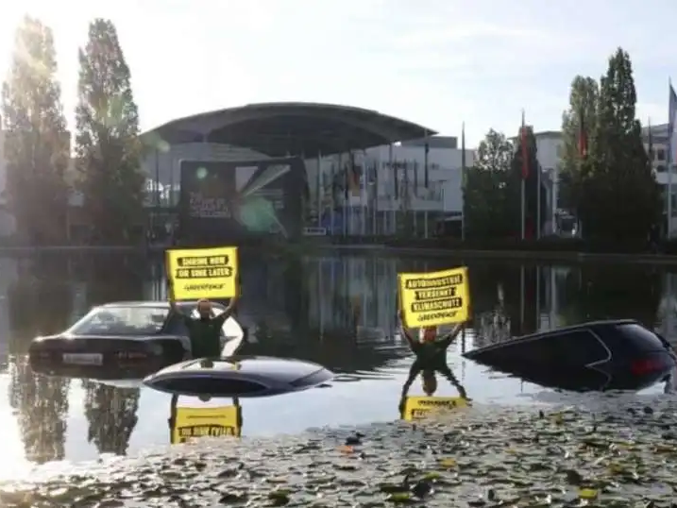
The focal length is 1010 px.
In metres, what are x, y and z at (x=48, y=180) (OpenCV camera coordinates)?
(-21.75, -5.49, 75.99)

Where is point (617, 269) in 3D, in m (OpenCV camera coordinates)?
(13.54, 0.75, 49.00)

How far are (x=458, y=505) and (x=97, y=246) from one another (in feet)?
243

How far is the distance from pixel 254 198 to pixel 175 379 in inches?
2351

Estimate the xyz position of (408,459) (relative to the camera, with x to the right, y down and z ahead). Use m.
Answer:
(0.61, 1.79, 8.83)

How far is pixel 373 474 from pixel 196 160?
221ft

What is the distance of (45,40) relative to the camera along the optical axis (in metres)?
76.1

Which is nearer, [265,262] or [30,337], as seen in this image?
[30,337]

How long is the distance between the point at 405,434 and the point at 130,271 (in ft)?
128

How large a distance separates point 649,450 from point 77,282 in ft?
106

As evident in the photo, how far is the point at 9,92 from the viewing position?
75307 millimetres

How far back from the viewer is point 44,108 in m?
75.6

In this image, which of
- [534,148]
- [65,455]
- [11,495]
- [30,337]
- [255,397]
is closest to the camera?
[11,495]

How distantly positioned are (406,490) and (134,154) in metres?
71.9

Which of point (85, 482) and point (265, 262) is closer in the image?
point (85, 482)

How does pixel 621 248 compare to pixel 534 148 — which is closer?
pixel 621 248

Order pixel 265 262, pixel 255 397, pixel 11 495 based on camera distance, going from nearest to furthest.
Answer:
1. pixel 11 495
2. pixel 255 397
3. pixel 265 262

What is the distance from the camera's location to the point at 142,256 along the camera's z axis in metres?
68.9

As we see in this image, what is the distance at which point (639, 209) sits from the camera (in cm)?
6143

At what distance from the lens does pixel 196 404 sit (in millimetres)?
12285

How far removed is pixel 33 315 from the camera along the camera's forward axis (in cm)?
2536

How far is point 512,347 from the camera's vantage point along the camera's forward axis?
1602 centimetres

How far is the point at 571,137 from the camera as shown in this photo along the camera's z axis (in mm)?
73273
